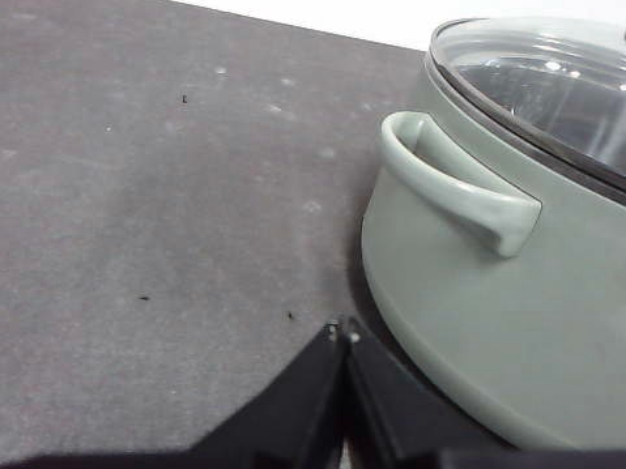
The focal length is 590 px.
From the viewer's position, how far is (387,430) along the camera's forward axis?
84mm

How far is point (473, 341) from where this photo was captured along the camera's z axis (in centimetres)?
24.4

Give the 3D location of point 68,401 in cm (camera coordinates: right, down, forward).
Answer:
(-9.7, 6.7, 24.6)

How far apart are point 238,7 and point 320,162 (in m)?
0.379

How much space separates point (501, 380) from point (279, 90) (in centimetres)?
39.1

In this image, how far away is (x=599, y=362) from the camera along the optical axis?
8.32 inches

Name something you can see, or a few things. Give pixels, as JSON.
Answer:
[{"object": "lid", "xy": [595, 114]}]

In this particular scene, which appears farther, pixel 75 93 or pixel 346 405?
pixel 75 93

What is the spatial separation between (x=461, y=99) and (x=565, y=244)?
0.072 meters

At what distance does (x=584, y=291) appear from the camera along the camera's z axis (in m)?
0.204

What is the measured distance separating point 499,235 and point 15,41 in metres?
0.477

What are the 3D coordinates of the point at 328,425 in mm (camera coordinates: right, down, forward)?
(3, 33, 104)

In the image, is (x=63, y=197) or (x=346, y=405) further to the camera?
(x=63, y=197)

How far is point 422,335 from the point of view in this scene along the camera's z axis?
26.6cm

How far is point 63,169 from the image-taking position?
0.378 meters

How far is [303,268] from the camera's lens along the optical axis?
346 millimetres

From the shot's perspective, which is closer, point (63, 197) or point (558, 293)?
point (558, 293)

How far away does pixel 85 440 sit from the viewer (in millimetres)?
234
